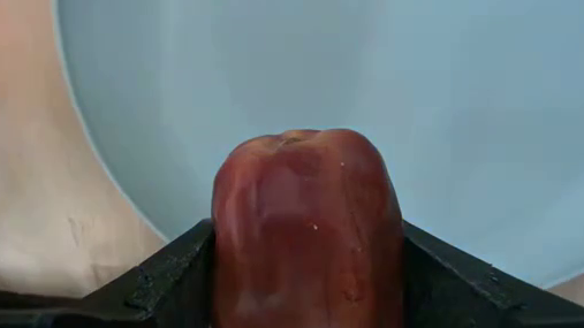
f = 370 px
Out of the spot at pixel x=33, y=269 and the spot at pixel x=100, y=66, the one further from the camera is the spot at pixel x=33, y=269.
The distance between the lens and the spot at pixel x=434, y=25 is 147 mm.
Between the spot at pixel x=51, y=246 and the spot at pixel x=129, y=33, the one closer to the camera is the spot at pixel x=129, y=33.
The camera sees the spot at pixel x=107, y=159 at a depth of 170 mm.
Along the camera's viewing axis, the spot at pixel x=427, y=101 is 164 mm out.
